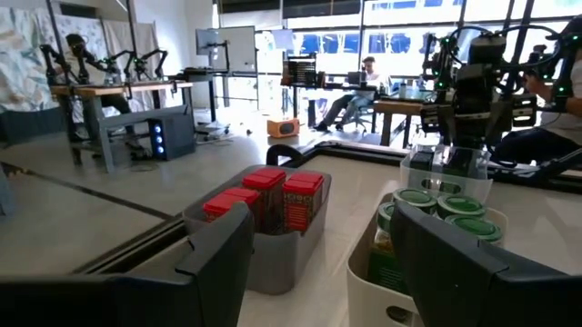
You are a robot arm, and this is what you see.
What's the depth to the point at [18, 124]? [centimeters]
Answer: Looks like 310.8 cm.
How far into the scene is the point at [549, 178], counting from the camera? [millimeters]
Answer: Roughly 603 mm.
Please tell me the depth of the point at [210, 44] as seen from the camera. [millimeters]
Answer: Estimated at 3197 mm.
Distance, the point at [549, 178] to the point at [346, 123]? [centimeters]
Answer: Roughly 257.8 cm in a straight line.
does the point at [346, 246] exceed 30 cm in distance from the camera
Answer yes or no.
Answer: yes
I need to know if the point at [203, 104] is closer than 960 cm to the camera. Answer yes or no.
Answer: yes
